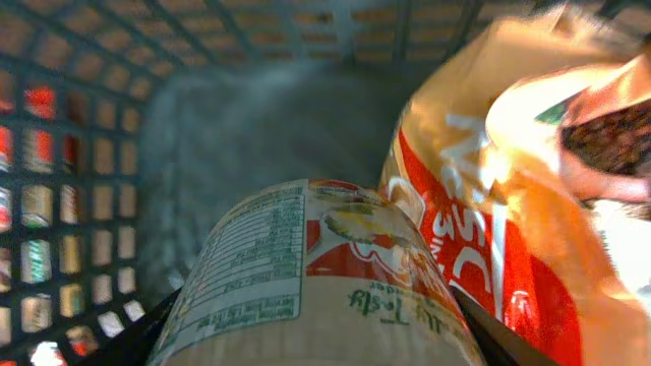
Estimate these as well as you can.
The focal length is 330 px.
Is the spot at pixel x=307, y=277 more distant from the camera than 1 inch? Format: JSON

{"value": true}

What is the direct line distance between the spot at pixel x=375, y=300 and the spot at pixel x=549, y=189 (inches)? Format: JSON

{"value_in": 4.2}

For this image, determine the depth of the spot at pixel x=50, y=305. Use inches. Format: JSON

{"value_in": 8.5}

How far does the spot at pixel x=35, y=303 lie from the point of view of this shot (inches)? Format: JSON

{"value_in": 8.2}

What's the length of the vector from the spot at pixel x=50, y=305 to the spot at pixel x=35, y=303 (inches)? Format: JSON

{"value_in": 0.4}

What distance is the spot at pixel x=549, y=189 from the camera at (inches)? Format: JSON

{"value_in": 5.0}

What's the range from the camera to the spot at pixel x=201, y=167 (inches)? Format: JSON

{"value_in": 11.4}

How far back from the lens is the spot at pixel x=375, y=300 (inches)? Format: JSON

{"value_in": 2.4}

